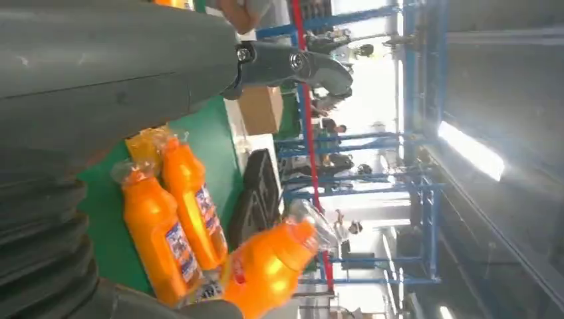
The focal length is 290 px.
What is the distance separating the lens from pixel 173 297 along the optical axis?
42.9cm
